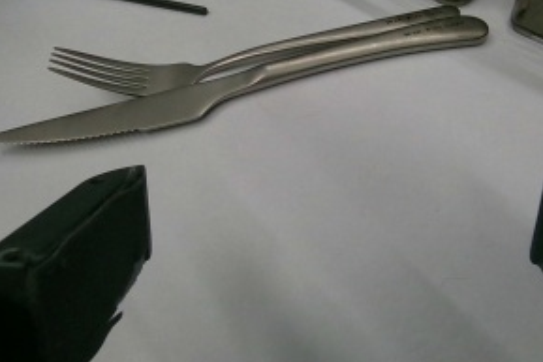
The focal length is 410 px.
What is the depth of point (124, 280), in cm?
7.0
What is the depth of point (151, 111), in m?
0.18
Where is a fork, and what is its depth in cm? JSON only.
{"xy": [130, 79], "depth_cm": 19.4}
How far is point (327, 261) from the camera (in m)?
0.13
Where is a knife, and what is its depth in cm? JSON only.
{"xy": [177, 107], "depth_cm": 17.8}
